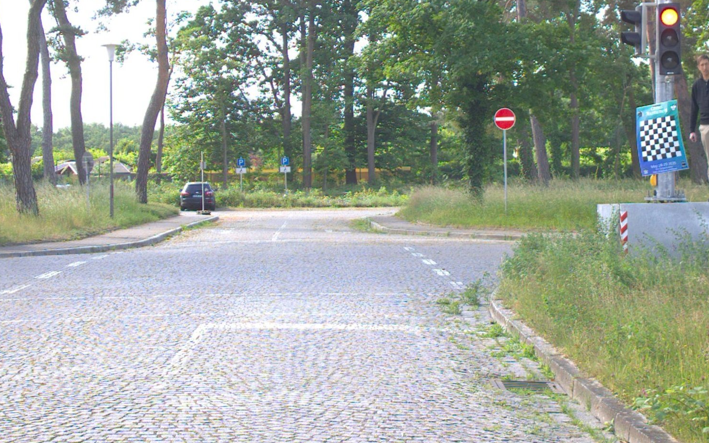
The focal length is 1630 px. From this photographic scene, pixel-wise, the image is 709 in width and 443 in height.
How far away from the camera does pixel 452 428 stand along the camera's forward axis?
33.4 ft

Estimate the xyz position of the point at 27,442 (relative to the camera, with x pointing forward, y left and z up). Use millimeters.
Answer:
(9394, 1885, -1264)

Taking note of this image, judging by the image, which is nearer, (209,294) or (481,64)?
(209,294)

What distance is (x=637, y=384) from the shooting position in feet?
38.0

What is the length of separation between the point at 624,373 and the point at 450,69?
3741 centimetres

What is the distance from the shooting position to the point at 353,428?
1004 centimetres

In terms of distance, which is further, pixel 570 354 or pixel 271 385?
pixel 570 354

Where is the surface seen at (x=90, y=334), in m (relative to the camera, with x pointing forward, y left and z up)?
(15.93, 2.58, -1.10)

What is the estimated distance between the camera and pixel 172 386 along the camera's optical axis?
1179cm

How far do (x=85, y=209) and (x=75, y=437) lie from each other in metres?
34.4

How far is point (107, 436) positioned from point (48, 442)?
1.30 ft

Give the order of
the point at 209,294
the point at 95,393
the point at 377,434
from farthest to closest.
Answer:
the point at 209,294 > the point at 95,393 > the point at 377,434

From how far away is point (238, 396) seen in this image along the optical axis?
1128 cm

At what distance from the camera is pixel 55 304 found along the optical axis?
20054 mm

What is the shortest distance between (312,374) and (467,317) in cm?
598

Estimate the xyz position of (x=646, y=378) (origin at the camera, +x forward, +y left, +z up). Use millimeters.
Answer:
(11140, -1979, -1059)

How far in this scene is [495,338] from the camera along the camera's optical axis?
16.2 m

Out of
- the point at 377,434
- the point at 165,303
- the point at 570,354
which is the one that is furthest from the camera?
the point at 165,303

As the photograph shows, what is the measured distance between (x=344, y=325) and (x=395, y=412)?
6128 millimetres

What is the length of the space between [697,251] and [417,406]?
7.49m

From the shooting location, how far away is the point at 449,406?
1108 centimetres

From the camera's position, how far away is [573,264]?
16.9 metres
